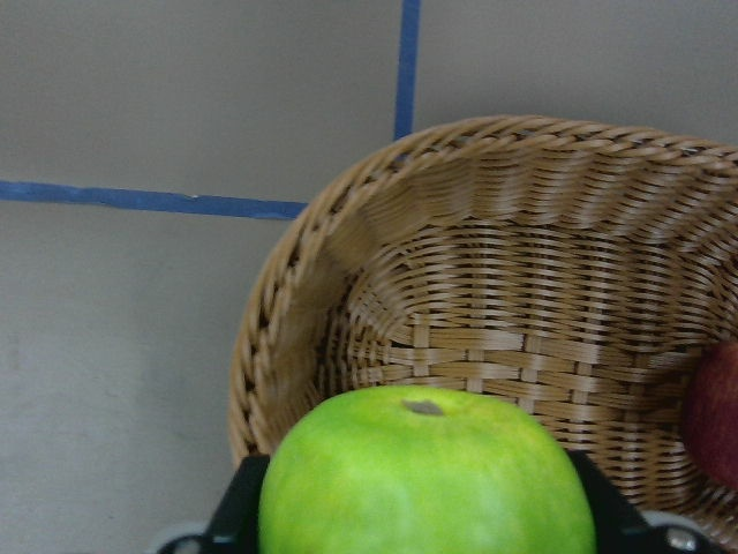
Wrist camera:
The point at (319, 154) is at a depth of 28 cm.
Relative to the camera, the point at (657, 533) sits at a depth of 11 cm.
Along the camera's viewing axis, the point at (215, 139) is 28 cm out.
